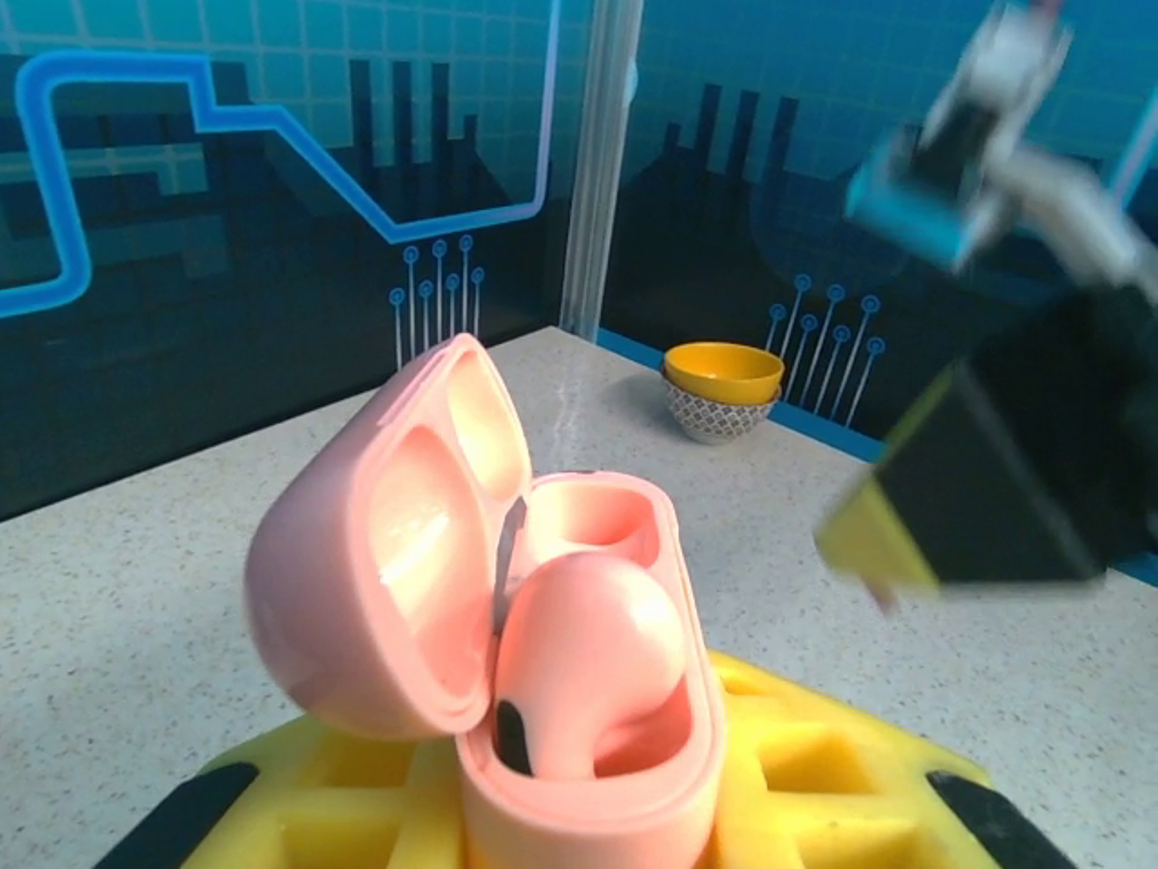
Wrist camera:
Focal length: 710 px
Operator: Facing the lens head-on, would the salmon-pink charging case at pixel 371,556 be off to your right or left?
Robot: right
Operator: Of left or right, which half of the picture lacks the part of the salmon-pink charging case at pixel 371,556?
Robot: right
